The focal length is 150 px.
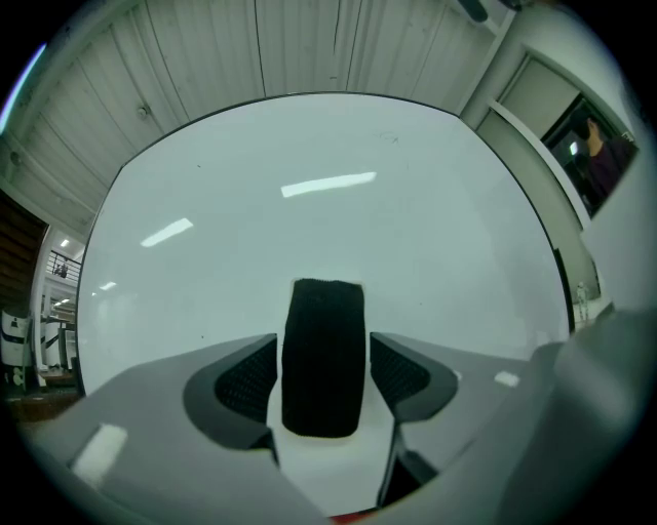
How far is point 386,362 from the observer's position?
3.22 inches

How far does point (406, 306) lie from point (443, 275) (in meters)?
0.060

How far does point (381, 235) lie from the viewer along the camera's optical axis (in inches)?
5.88

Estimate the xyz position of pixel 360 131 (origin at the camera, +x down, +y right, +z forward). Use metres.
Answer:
(-0.200, 0.050, 0.195)

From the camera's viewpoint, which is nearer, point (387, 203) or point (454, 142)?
point (387, 203)

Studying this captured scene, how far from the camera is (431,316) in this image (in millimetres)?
133

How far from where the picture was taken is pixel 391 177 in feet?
0.559

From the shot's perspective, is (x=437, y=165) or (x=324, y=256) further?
(x=437, y=165)

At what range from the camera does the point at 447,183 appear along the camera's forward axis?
0.179 m

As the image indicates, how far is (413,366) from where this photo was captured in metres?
0.060

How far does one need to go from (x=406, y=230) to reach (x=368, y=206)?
1.88 inches

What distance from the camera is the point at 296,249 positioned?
143 mm

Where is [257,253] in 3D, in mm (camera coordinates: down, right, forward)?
(-7, -68, 140)

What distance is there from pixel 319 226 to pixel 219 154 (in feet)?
0.659

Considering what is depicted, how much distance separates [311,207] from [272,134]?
6.06 inches

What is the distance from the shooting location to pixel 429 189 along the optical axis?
0.561ft

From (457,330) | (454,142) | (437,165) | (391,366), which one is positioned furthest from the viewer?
(454,142)

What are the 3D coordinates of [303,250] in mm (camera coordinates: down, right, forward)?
(-10, -23, 142)

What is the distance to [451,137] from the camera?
0.742 ft

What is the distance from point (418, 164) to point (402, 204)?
0.295 feet

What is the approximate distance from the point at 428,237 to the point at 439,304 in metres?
0.073

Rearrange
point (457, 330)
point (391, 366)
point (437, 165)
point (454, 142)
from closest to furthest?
1. point (391, 366)
2. point (457, 330)
3. point (437, 165)
4. point (454, 142)

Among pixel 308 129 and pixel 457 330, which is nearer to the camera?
pixel 457 330
